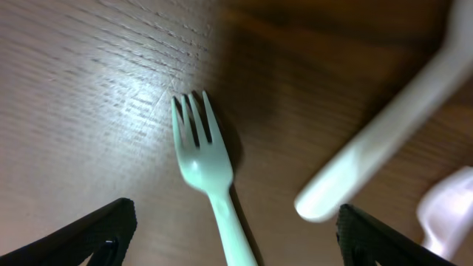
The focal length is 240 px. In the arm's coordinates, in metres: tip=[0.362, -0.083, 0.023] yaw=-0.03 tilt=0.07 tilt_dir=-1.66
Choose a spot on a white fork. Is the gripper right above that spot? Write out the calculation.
White fork: at (202, 159)
Going straight down, the gripper lands at: (234, 175)
Gap right in the image ~ -0.014 m
Gap up in the image ~ 0.011 m
Image right, in the arm's axes = (cos(yaw), sin(yaw)) = (cos(-0.03), sin(-0.03)) = (1.000, -0.030)
Image up, in the arm's axes = (-sin(yaw), cos(yaw)) = (0.030, 1.000)
Move = gap right * image right + gap up * image up = -0.014 * (1.000, -0.030) + 0.011 * (0.030, 1.000) = (-0.014, 0.011) m
New position = tip + move = (0.362, -0.083) + (-0.014, 0.011) = (0.348, -0.072) m
Length of the move = sqrt((-0.014)**2 + 0.011**2) = 0.018 m
Lined up (within 0.02 m)? 0.018 < 0.02, so yes
